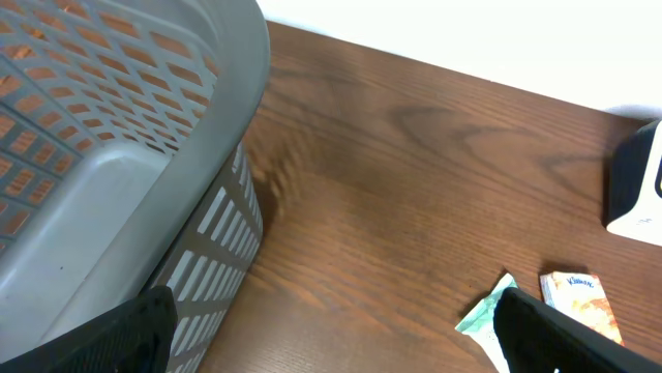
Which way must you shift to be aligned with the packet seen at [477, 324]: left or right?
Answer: Going by the photo, right.
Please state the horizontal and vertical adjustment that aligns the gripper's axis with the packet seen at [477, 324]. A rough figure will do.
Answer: Go 15 cm right and 21 cm down.
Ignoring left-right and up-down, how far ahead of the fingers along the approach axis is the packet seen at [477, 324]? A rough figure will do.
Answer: The packet seen at [477, 324] is 18 cm ahead.
